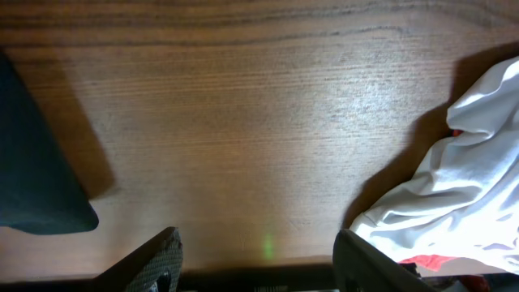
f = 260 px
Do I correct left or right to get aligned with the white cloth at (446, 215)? Right.
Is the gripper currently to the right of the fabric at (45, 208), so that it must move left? Yep.
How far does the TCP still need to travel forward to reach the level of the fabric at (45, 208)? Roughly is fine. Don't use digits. Eight centimetres.
